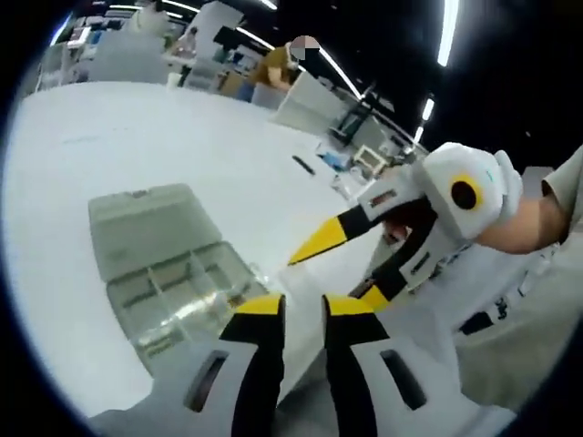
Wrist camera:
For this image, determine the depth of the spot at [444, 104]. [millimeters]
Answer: About 2901 millimeters.
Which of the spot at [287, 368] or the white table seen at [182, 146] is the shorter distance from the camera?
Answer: The spot at [287, 368].
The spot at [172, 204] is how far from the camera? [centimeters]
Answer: About 24.7 centimeters.
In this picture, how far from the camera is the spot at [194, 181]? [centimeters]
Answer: About 33.5 centimeters.
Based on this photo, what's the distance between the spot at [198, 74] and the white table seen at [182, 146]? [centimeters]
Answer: About 266.3 centimeters.
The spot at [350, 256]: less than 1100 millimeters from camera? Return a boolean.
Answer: True
